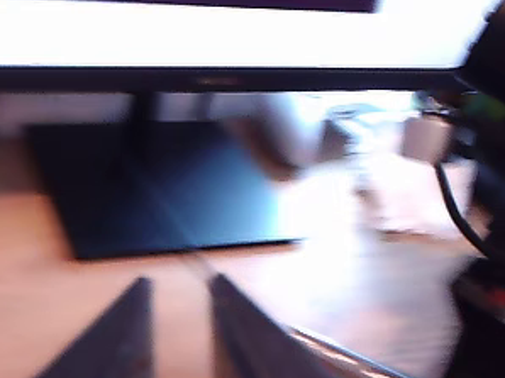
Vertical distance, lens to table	12 inches.
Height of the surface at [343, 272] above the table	0 inches.
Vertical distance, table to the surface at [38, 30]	6 inches.
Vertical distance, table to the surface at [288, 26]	6 inches.
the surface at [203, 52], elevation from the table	5 inches.
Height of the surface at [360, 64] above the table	5 inches.
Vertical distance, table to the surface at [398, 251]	0 inches.
